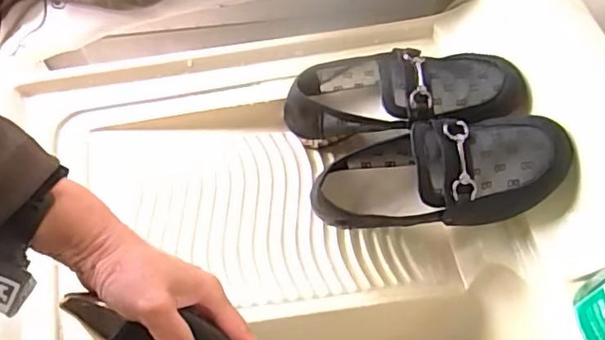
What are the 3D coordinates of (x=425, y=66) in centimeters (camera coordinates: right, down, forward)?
(12.2, -10.2, 56.6)

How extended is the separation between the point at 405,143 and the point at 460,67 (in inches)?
4.02

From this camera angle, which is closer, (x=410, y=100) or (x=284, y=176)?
(x=410, y=100)

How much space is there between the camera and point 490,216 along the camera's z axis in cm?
51.5

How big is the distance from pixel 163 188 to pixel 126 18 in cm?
20.7

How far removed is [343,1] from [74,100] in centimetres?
33.0

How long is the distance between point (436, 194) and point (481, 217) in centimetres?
5.5

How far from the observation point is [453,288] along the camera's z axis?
1.856ft

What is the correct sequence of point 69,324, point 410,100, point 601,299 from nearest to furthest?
point 601,299, point 69,324, point 410,100

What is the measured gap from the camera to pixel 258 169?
598 mm

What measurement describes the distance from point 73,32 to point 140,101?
120 millimetres

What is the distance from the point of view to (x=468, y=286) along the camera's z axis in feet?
1.857

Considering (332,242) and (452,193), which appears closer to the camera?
(452,193)

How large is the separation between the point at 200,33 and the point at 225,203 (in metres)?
0.244

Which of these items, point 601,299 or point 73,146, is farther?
point 73,146

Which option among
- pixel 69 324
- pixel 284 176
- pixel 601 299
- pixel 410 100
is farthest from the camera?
pixel 284 176

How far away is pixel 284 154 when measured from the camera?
61.6cm

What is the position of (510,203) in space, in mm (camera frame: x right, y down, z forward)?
(183, 29, 505)

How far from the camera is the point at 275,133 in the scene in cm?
62.4

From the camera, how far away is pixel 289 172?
0.606 m

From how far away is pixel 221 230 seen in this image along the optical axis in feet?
1.814

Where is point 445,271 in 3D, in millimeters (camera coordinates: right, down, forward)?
(144, 103, 578)

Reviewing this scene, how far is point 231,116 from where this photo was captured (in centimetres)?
61.8
